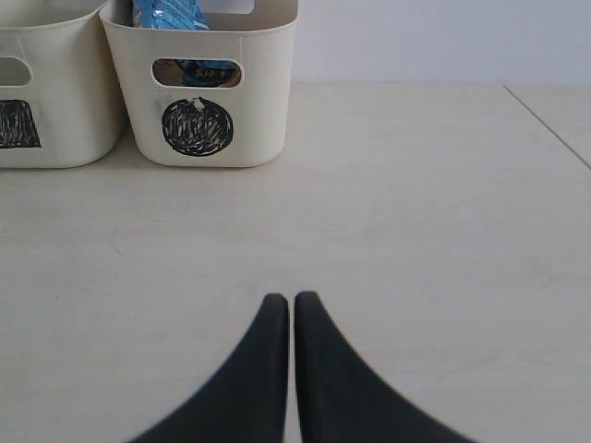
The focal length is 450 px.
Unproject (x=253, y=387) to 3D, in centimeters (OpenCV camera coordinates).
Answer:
(-0.6, 3.0, 7.4)

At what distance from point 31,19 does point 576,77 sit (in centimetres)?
75.5

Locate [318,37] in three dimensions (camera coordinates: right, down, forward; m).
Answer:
(0.033, -0.226, 0.626)

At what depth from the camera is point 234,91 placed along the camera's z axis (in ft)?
1.355

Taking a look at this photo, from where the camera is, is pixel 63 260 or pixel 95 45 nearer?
pixel 63 260

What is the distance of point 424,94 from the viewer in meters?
0.644

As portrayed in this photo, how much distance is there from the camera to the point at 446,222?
1.341 feet

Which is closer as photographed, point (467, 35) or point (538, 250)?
point (538, 250)

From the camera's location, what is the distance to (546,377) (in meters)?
0.285

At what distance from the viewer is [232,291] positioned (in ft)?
1.104

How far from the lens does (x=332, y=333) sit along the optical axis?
3.69 inches

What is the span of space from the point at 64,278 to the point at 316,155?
0.896ft

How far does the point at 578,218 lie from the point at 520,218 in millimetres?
54

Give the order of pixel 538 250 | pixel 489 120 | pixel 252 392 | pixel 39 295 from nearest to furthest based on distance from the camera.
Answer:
pixel 252 392 < pixel 39 295 < pixel 538 250 < pixel 489 120

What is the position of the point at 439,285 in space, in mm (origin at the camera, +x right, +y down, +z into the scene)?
(110, 63, 346)

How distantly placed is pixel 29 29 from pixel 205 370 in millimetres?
301

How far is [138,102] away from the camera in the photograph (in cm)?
42.2

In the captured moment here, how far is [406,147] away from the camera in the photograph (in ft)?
1.704

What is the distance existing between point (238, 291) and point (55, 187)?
0.227m

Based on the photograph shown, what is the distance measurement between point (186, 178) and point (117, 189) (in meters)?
0.065

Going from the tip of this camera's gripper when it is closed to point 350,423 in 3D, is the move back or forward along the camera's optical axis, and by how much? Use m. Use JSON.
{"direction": "back", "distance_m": 0.057}

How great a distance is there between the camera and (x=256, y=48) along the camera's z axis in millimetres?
387

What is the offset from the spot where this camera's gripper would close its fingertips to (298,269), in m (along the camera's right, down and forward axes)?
(0.004, 0.021, 0.237)

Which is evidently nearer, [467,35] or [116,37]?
[116,37]

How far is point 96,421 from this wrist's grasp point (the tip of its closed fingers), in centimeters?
19.7

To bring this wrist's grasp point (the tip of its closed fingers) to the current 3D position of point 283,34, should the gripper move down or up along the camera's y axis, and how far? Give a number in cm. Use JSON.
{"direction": "up", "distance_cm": 17.6}

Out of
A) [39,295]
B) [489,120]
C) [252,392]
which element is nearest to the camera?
[252,392]
